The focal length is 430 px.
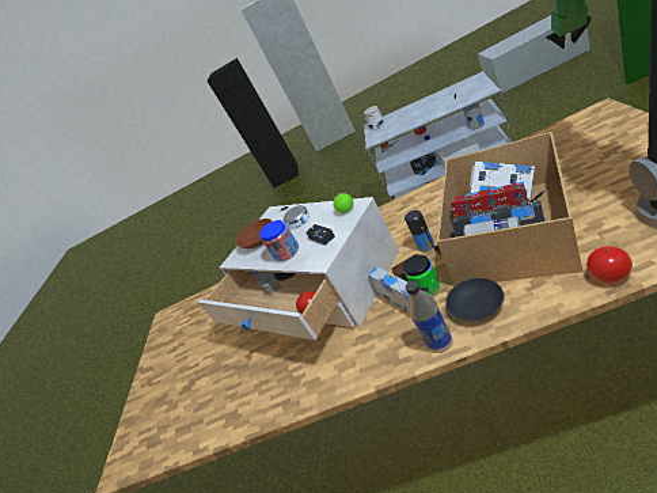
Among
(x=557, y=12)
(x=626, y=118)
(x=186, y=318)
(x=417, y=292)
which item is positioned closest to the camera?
(x=417, y=292)

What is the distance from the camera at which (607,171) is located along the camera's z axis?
1299mm

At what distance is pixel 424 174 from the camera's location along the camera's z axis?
229.0cm

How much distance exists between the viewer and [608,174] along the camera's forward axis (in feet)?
4.227

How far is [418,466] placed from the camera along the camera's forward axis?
5.429 feet

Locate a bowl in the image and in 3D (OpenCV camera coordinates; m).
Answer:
(474, 299), at (0.377, 0.138, 1.154)

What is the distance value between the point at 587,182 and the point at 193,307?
1457 mm

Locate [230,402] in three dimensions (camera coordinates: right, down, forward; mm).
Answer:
(-292, 460, 1264)

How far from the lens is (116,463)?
128.0 centimetres

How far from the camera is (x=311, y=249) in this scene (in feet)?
4.138

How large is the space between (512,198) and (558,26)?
44.4 centimetres

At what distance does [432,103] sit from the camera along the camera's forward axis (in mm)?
2168

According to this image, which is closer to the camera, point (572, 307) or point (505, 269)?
point (572, 307)

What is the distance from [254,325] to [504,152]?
913 millimetres

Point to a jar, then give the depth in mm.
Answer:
(278, 241), 1231 mm

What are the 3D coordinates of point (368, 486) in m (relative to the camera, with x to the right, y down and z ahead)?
(0.148, 0.916, 1.676)

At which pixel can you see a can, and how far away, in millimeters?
(420, 230), 1332 millimeters

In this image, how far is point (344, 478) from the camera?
1.740 m

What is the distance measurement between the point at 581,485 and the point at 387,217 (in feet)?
3.412

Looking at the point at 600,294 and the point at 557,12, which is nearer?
the point at 600,294
